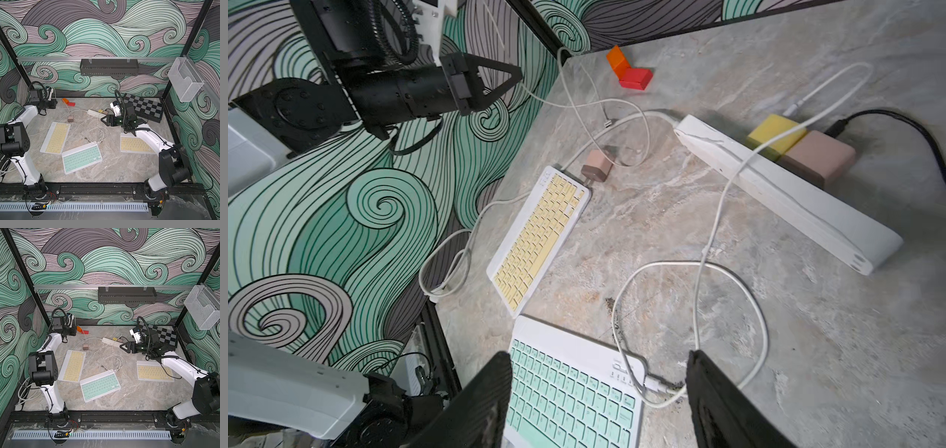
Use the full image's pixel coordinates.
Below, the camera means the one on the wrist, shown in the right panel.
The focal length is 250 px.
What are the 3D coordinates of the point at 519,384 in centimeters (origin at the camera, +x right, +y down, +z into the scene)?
(-11.3, 23.1, 38.2)

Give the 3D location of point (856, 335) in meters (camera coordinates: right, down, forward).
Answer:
(0.200, 0.082, 0.191)

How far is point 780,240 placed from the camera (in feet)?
0.79

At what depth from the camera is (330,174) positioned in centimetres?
51.1

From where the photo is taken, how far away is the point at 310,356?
574 mm

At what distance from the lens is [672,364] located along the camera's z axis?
0.863ft

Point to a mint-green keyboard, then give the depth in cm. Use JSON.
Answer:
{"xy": [570, 392], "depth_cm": 32.3}

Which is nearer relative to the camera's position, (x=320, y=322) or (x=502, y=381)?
(x=502, y=381)

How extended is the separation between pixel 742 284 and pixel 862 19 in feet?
0.94

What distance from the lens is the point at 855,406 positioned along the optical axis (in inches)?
7.09

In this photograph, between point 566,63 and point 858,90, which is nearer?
point 858,90

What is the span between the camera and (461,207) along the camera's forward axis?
68.0cm

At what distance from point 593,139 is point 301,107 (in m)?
0.38

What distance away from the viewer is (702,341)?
0.25m

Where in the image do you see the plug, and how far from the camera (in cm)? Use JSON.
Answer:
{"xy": [653, 384], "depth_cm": 26.5}

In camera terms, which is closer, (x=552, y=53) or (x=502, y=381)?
(x=502, y=381)

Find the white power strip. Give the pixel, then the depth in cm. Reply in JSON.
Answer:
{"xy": [787, 190], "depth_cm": 21.7}

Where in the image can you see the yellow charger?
(774, 133)

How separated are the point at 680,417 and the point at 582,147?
0.42 metres

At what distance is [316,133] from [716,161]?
449mm

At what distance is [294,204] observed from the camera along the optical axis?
492 mm
